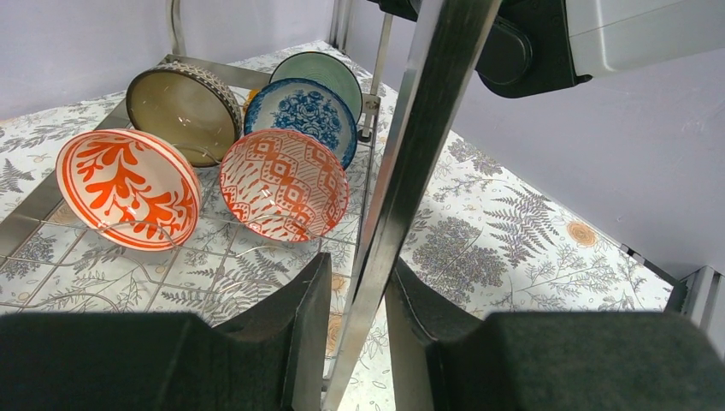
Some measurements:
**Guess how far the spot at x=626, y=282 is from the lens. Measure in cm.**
45.8

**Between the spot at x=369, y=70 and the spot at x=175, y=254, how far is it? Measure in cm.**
55.2

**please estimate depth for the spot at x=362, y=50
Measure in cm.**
75.1

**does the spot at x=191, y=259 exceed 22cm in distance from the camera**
yes

